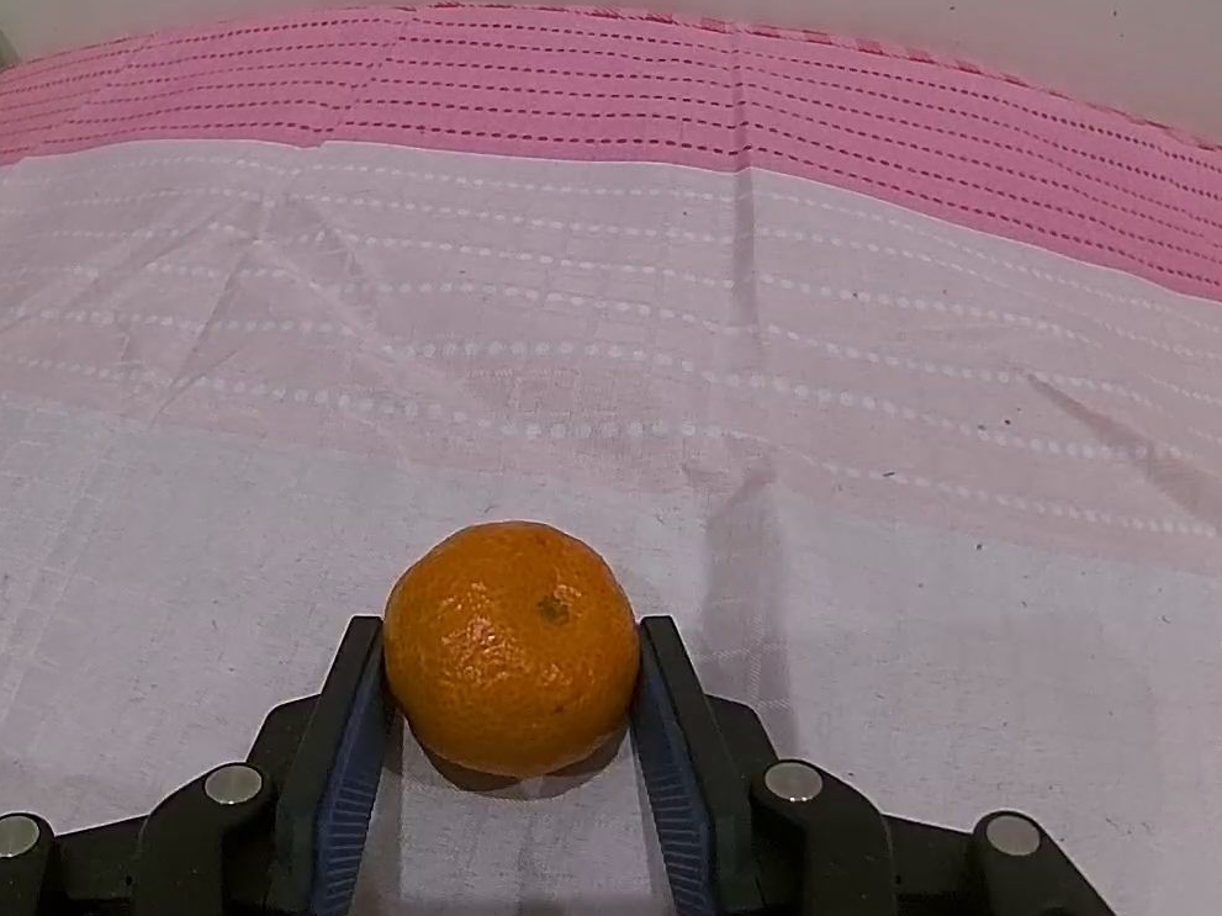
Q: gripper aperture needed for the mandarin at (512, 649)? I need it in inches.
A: Approximately 1.5 inches.
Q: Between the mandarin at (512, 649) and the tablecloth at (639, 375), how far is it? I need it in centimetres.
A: I get 9.0 centimetres.
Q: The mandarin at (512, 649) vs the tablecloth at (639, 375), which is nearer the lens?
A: Going with the mandarin.
